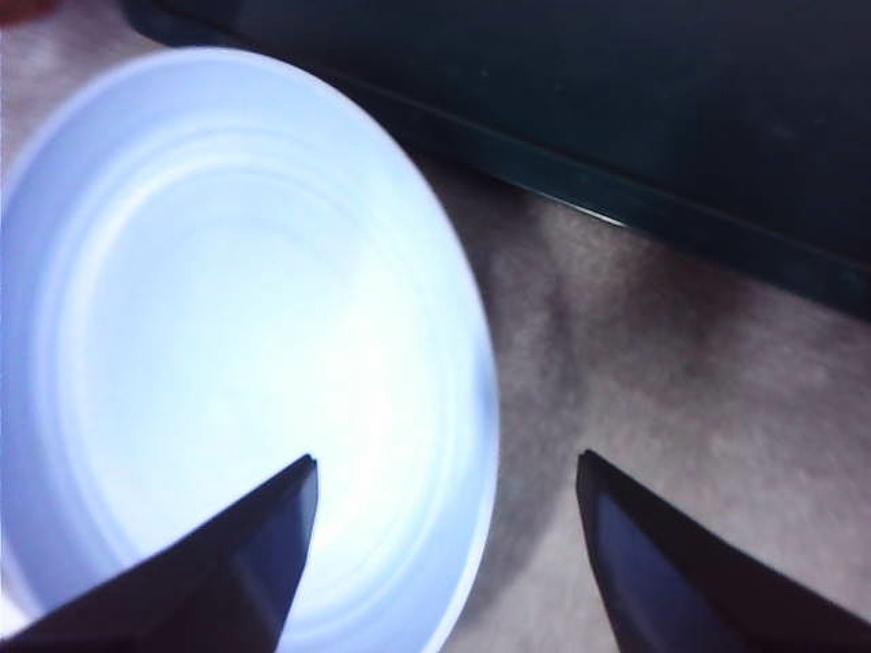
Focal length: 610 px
lateral gap from the fingertips to the plate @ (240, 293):
6.6 cm to the left
gripper-frame vertical shift to the plate:
1.1 cm up
the plate forward offset from the gripper tips along the tool axis:
8.2 cm
